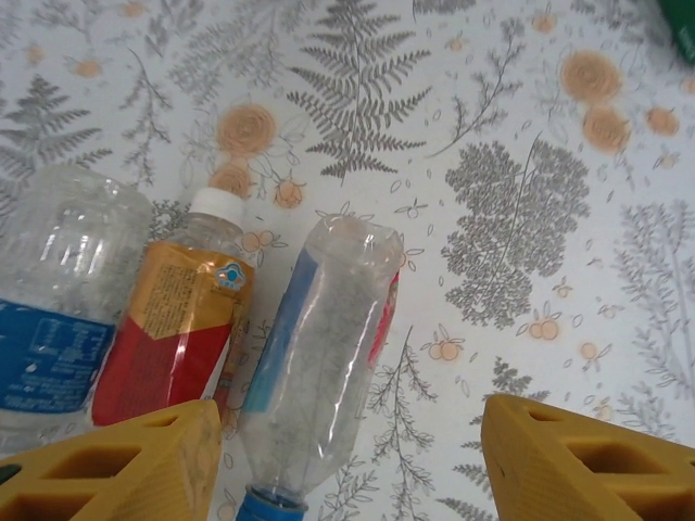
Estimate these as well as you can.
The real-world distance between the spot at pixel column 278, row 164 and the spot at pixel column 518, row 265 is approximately 16cm.
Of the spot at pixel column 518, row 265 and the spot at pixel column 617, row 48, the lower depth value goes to the spot at pixel column 518, row 265.
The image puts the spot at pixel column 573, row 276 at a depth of 25cm.
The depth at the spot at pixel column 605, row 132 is 28cm.
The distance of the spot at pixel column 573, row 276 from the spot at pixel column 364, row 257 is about 13cm.
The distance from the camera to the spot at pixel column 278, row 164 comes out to 28cm.
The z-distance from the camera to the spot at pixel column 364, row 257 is 22cm.
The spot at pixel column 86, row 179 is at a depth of 23cm.
